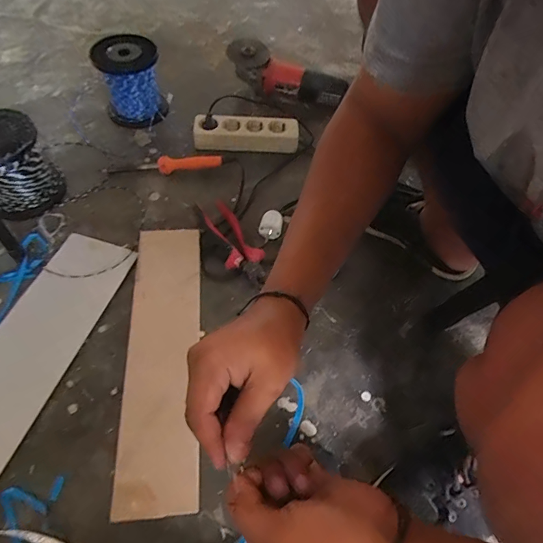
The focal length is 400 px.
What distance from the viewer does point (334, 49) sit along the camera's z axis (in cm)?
101.9

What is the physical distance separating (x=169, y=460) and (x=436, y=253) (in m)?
0.480

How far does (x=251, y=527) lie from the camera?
0.248 meters

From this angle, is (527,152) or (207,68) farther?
(207,68)

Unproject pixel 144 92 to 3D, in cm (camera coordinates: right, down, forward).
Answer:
(-24.7, -34.9, 77.2)

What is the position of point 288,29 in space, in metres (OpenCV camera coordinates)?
(0.045, -0.659, 1.079)

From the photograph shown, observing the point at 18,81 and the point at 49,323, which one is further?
the point at 18,81

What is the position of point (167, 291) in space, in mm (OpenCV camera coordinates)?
(-154, 29, 589)

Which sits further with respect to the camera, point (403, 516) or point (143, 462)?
point (143, 462)

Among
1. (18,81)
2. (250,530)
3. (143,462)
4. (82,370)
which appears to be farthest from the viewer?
(18,81)

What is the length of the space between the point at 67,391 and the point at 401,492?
0.431 m

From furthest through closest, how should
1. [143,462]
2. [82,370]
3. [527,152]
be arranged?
1. [82,370]
2. [143,462]
3. [527,152]

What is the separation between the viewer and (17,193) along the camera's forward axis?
25.30 inches

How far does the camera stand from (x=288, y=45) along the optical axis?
3.392ft

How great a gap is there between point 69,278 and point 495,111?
57.8cm

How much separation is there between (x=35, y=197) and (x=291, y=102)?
0.534 m

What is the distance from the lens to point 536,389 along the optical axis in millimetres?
164

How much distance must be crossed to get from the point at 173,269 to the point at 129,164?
270 mm

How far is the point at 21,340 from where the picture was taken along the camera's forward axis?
535mm

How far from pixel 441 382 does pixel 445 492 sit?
145 millimetres

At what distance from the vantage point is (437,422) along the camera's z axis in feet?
1.631

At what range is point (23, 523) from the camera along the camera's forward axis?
0.434 metres

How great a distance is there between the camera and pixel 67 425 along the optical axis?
49.2cm
